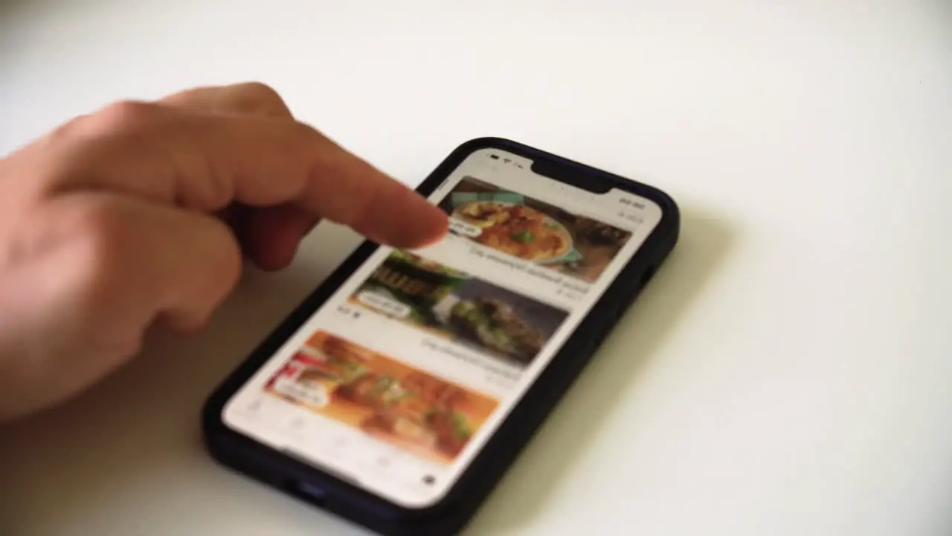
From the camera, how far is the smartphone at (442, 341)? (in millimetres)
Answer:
417 mm
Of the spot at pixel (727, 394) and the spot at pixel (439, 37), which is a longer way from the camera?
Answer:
The spot at pixel (439, 37)
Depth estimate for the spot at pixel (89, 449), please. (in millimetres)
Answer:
402 mm
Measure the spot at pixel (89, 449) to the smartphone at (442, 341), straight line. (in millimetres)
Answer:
103 mm
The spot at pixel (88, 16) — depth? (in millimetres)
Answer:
582 mm
